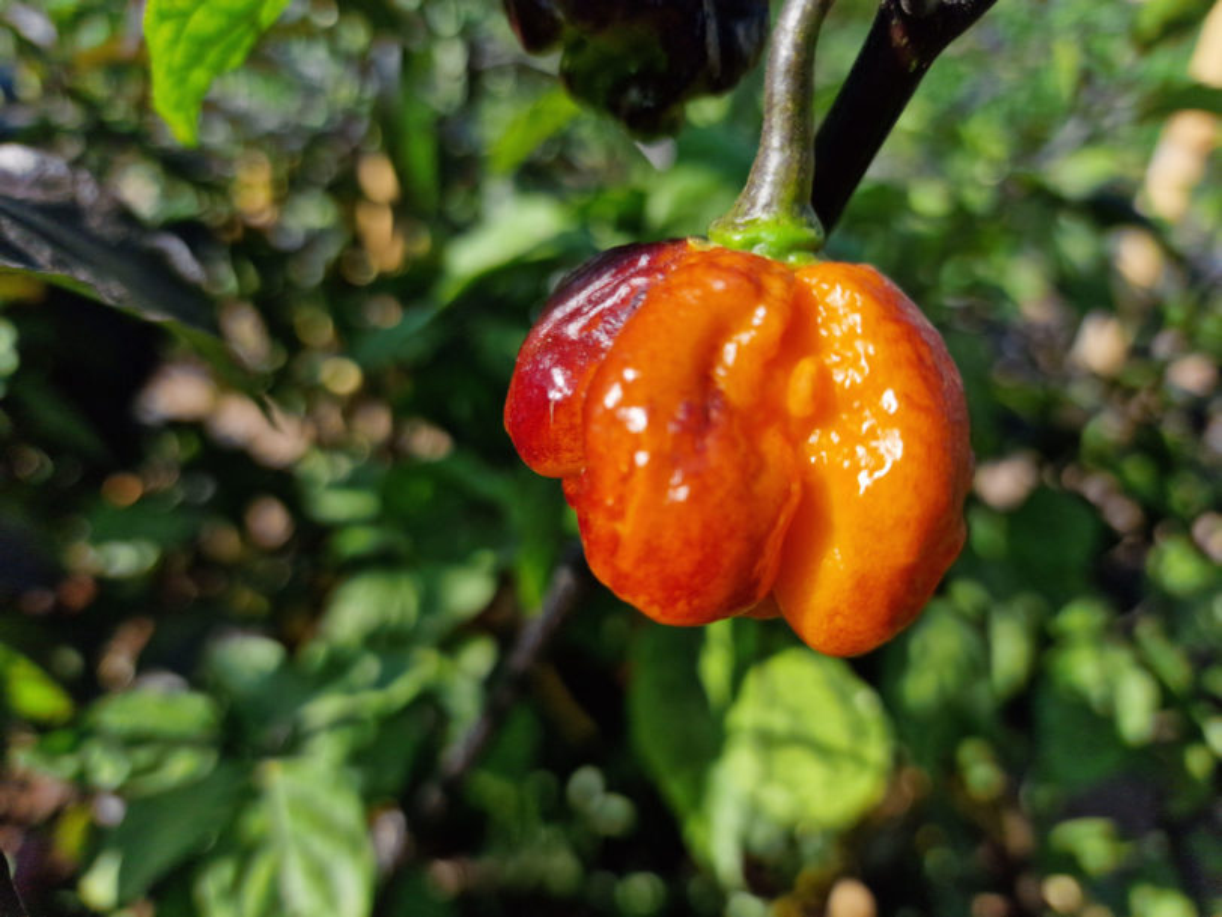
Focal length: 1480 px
What would a ruler say the green calyx at (772,235) is, lengthwise? -> Approx. 0.010 m
How far does the camera sit from the green calyx at (772,235)? -> Approx. 0.130 m
Tell me how wide the green leaf at (757,746) is. -> Approx. 0.040 m
Ignore everything else; how wide is the ripening chili pepper at (750,438)? -> Approx. 0.041 m
